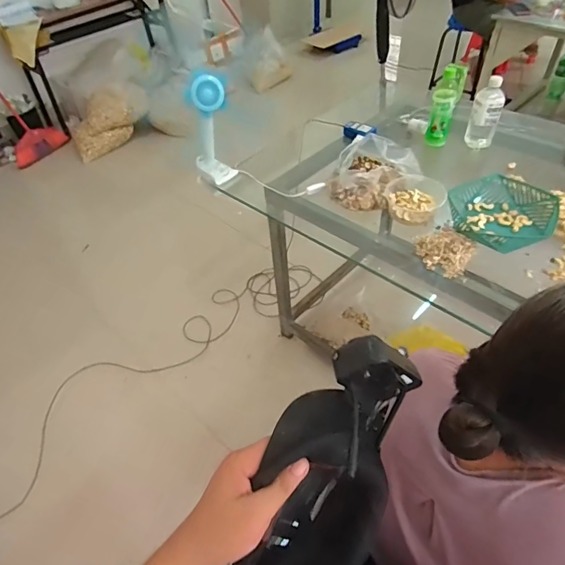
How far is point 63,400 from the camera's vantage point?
148.9 centimetres

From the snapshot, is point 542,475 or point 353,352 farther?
point 542,475

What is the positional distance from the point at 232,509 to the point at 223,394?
1.27m

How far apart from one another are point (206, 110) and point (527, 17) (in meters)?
1.64

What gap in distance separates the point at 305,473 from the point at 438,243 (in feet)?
2.45

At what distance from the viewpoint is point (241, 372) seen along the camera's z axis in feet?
5.25

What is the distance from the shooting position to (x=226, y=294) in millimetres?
1821

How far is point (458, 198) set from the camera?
41.88 inches

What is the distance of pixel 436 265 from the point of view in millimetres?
938

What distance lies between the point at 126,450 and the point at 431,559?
1153 millimetres

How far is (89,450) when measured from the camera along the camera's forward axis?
1.36m

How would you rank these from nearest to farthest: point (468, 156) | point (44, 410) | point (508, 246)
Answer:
point (508, 246)
point (468, 156)
point (44, 410)

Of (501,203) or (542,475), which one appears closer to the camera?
(542,475)

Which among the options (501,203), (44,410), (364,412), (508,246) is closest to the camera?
(364,412)

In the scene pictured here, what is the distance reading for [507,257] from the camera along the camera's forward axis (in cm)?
95.9

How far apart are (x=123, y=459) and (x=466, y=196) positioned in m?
1.30

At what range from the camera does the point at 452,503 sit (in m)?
0.47

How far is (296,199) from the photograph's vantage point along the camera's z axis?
117.5 centimetres

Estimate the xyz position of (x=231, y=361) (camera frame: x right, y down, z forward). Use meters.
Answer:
(-0.200, 0.308, 1.625)

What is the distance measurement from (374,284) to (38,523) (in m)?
1.29

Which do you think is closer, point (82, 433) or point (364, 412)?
point (364, 412)

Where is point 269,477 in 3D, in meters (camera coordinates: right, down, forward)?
(-0.011, 0.157, 0.335)

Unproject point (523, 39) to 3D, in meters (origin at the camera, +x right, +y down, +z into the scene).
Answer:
(1.087, -1.094, 1.974)
